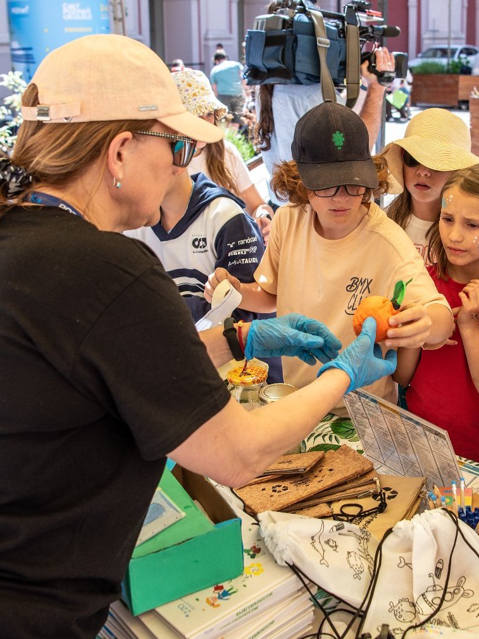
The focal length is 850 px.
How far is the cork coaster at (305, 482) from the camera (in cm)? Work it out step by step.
Edge pixels: (244, 507), (364, 456)
Physical span ≈ 30.9 cm
Apparent span = √((364 − 244)² + (507 − 456)²) = 130 px
Depth = focal length × physical span / apparent span = 850 × 30.9 / 130 = 202.0 cm
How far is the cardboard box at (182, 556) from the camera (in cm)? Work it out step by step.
Edge pixels: (176, 466), (175, 599)
Physical span ≈ 25.0 cm
Apparent span = √((176 − 175)² + (599 − 466)²) = 133 px
Depth = focal length × physical span / apparent span = 850 × 25.0 / 133 = 159.8 cm
